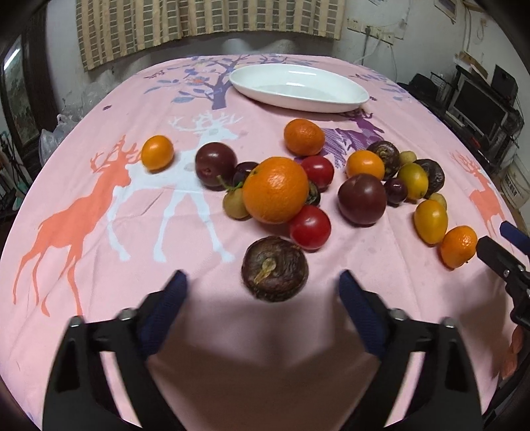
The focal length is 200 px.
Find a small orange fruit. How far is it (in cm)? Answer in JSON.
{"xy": [277, 186], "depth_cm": 11.8}
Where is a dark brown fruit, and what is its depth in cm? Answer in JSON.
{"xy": [275, 270], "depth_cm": 11.5}
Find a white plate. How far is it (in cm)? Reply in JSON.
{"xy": [297, 87], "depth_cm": 33.7}
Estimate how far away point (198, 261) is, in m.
0.136
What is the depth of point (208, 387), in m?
0.086
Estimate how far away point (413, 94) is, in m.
0.808
